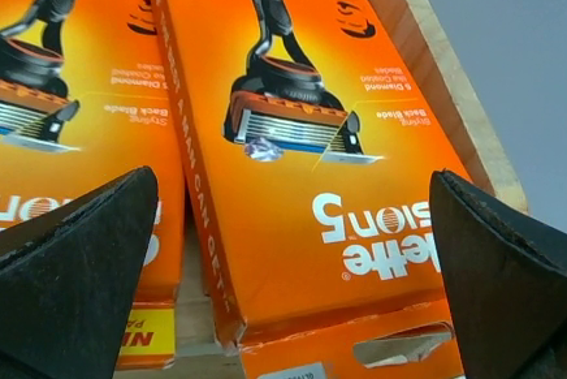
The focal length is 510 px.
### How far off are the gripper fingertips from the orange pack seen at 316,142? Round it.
Roughly 3 cm

